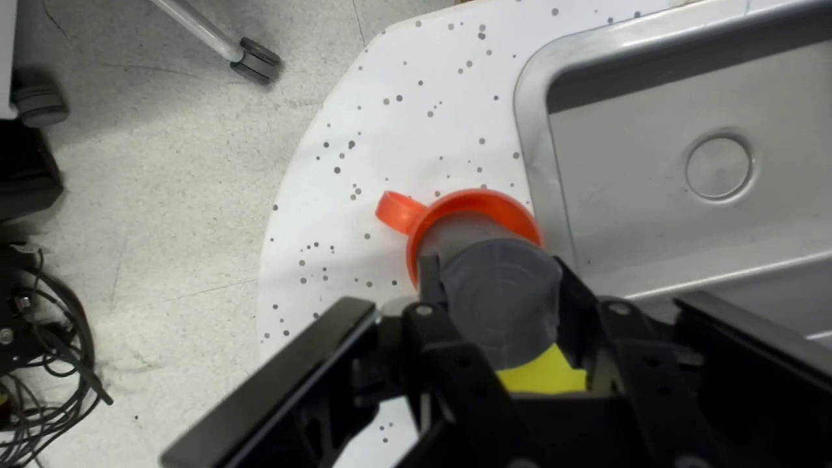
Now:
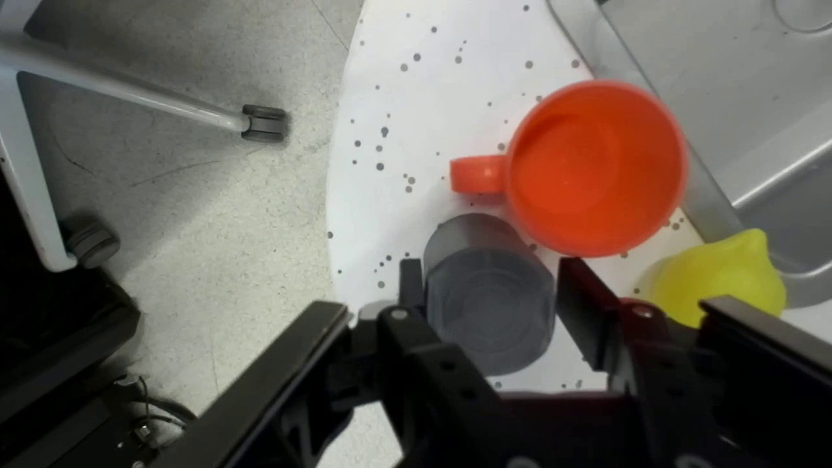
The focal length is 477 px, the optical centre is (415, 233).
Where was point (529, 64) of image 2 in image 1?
[482, 140]
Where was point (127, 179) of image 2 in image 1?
[100, 56]
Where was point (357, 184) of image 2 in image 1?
[313, 177]
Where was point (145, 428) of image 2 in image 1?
[27, 299]
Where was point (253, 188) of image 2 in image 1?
[222, 116]
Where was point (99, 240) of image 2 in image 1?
[48, 103]
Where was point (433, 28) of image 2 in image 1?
[420, 82]
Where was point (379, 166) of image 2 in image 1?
[337, 170]
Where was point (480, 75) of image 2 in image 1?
[442, 133]
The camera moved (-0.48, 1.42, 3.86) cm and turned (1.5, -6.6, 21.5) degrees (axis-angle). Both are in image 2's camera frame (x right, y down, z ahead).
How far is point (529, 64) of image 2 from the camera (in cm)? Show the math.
In image 1: (482, 140)
Lens distortion: small
With the camera's turn undone = (482, 140) rotated by (-1.5, 6.6, -21.5) degrees = (500, 122)
Disparity in y = 122 - 64 = 58 px
Pixels from centre = 122 - 233 = -111 px
Depth = (focal length · move down - pixels from centre · move ahead) / disparity = (477 · 1.42 - (-111) · 3.86) / 58 = (677.34 - (-428.46)) / 58 = 1105.8 / 58 = 19.1 cm
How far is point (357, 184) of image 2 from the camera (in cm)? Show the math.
In image 1: (313, 177)
Lens distortion: small
With the camera's turn undone = (313, 177) rotated by (-1.5, 6.6, -21.5) degrees = (357, 221)
Disparity in y = 221 - 184 = 37 px
Pixels from centre = 221 - 233 = -12 px
Depth = (focal length · move down - pixels from centre · move ahead) / disparity = (477 · 1.42 - (-12) · 3.86) / 37 = (677.34 - (-46.32)) / 37 = 723.66 / 37 = 19.6 cm
